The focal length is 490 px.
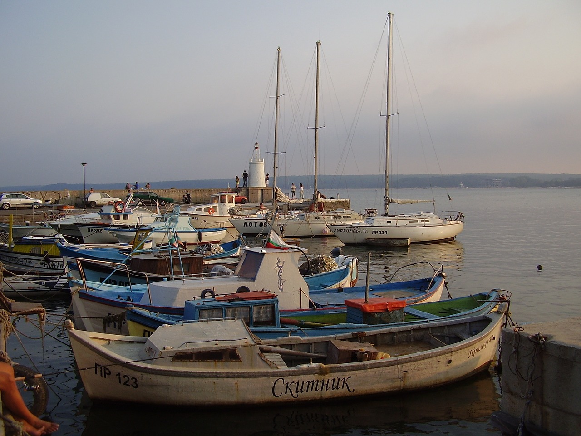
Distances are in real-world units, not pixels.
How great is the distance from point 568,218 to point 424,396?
6478cm

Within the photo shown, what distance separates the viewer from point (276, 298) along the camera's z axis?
11805 millimetres

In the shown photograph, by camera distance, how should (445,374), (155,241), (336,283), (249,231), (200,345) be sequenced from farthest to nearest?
1. (249,231)
2. (155,241)
3. (336,283)
4. (445,374)
5. (200,345)

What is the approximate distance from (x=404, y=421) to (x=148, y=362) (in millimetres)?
5167

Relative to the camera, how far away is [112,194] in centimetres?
5441

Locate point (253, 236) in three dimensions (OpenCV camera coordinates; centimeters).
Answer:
(-311, 157, 4066)

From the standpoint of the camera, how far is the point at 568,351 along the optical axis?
6680 millimetres

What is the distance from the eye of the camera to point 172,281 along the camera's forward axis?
13.7m

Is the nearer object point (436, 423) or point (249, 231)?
point (436, 423)

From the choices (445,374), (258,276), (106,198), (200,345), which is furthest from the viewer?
(106,198)

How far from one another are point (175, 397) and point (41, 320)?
2.90 metres

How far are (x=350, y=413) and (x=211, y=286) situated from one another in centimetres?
483

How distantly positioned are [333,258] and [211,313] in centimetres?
1135

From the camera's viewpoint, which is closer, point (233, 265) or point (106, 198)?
point (233, 265)

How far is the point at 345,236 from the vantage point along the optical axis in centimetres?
3738

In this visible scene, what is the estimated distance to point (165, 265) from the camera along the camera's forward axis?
17.5 metres

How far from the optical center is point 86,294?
12.6 meters

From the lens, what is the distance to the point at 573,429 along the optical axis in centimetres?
666

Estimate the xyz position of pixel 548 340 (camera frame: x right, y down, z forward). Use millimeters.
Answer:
(3674, 1742, 6961)

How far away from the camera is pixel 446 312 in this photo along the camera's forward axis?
46.0 feet

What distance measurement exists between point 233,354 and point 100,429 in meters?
2.86

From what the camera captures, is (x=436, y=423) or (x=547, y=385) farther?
(x=436, y=423)

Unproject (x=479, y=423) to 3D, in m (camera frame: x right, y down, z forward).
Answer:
(3.81, 4.15, 9.87)
